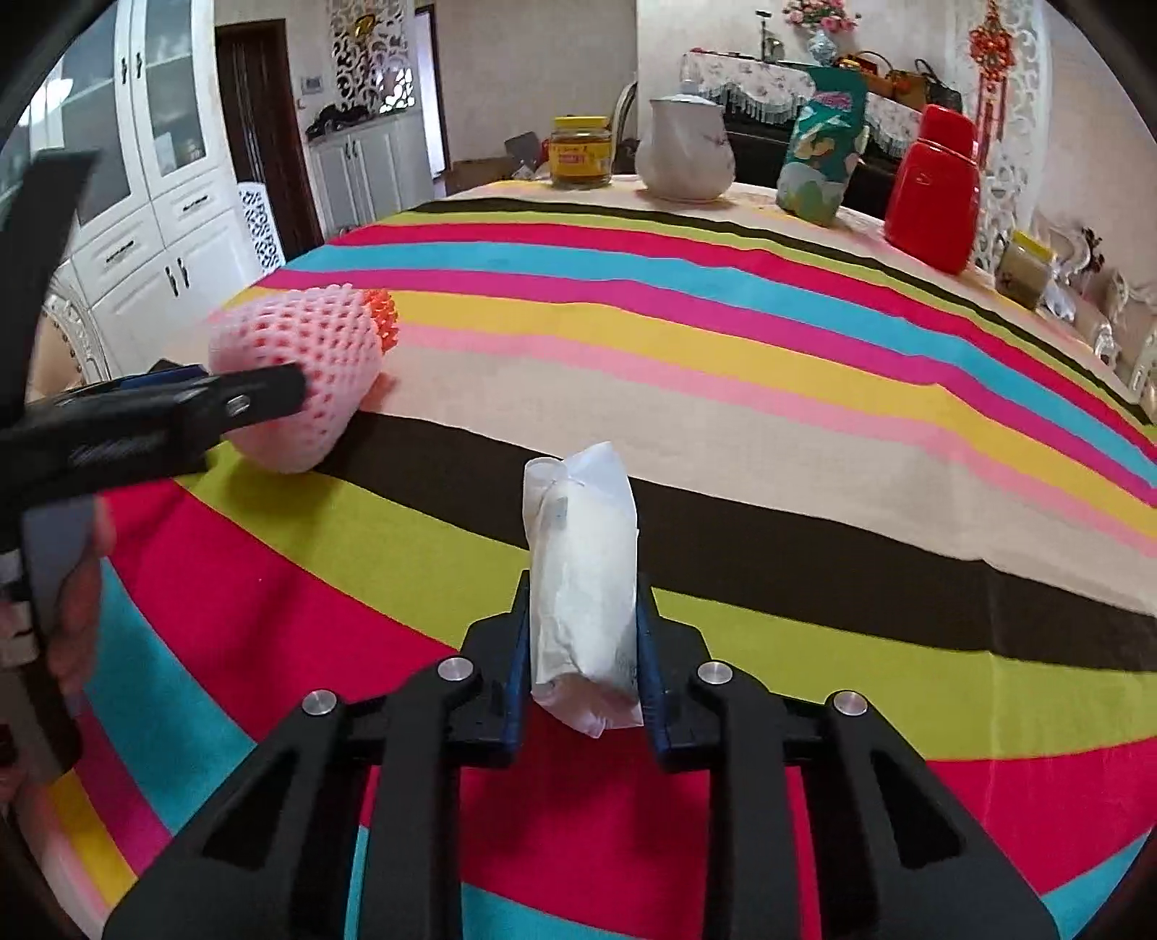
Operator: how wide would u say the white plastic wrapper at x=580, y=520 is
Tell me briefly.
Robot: Close to 2.5 centimeters.
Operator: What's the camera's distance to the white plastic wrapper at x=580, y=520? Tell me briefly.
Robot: Estimated at 10.5 centimeters.
